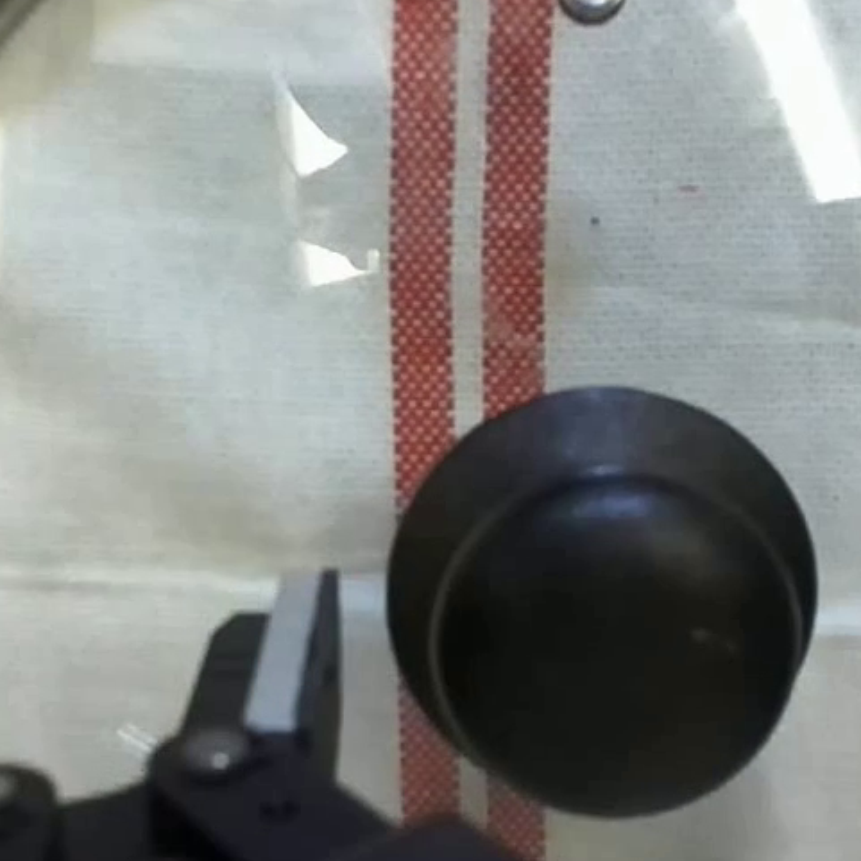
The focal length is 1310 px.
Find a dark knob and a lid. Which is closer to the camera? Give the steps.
Dark knob: pixel (598, 562), depth ≈ 15.6 cm
Lid: pixel (781, 124), depth ≈ 19.9 cm
Comparison: 15.6 < 19.9
Closer: dark knob
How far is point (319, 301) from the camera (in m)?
0.21
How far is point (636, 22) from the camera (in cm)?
19.7
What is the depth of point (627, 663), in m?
0.16
